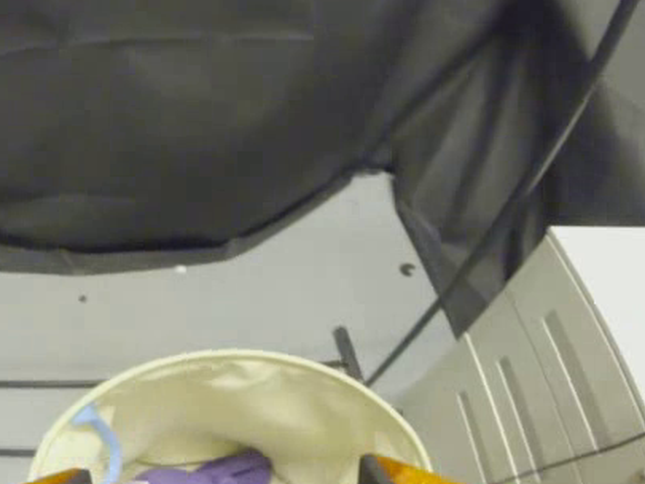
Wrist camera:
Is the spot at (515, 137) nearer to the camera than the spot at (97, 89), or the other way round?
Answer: The spot at (97, 89).
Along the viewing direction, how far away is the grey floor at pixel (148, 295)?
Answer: 109.2 cm.
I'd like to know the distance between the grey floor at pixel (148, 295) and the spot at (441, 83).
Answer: 94.7 cm.
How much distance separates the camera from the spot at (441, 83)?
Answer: 125.4 cm.
